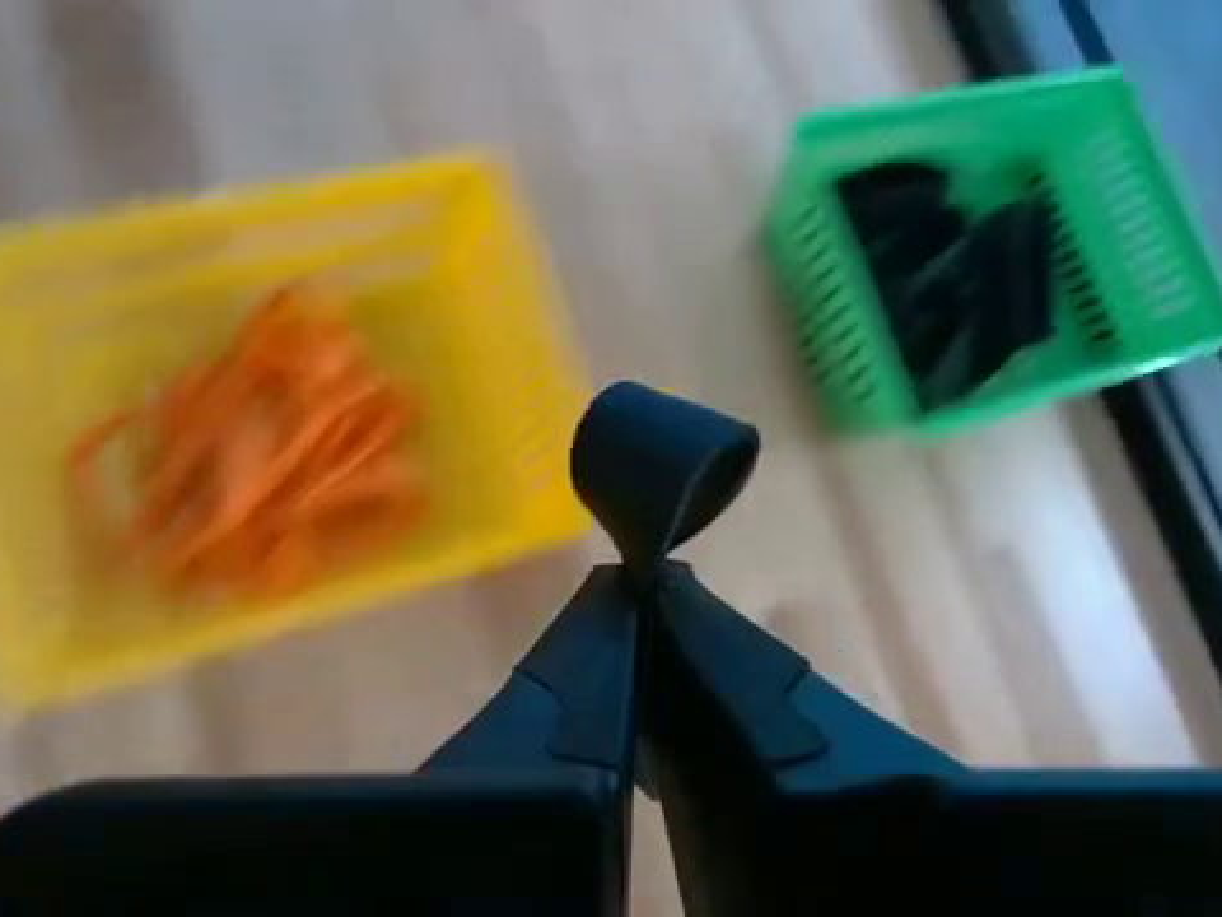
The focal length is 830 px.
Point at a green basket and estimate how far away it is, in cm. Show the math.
Pixel: (1042, 128)
Edges: (788, 301), (1173, 187)
Size in the image = sqrt((1173 - 788)^2 + (301 - 187)^2) = 402 px
Physical size: about 15.0 cm
Depth = focal length * physical size / size in the image = 830 * 15.0 / 402 = 31.0 cm
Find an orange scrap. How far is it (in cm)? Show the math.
Pixel: (283, 492)
Edges: (141, 558), (388, 378)
Size in the image = sqrt((388 - 141)^2 + (558 - 378)^2) = 306 px
Physical size: about 8.8 cm
Depth = focal length * physical size / size in the image = 830 * 8.8 / 306 = 23.9 cm
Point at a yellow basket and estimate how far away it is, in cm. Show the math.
Pixel: (57, 314)
Edges: (206, 196), (299, 626)
Size in the image = sqrt((299 - 206)^2 + (626 - 196)^2) = 440 px
Physical size: about 11.4 cm
Depth = focal length * physical size / size in the image = 830 * 11.4 / 440 = 21.5 cm
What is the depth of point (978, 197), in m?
0.34
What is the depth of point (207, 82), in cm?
28.0
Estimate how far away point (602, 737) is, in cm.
6.2
